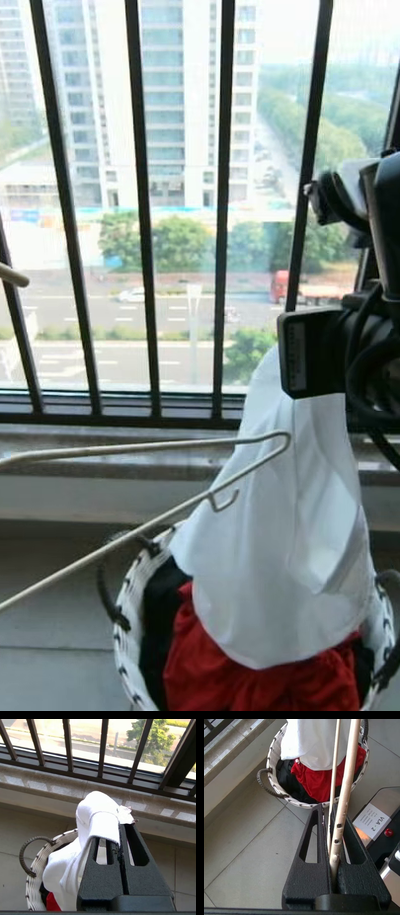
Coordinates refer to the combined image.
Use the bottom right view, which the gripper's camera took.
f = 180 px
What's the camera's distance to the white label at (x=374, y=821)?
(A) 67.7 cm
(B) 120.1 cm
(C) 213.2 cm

A

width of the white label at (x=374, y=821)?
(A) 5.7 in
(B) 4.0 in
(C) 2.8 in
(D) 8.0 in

B

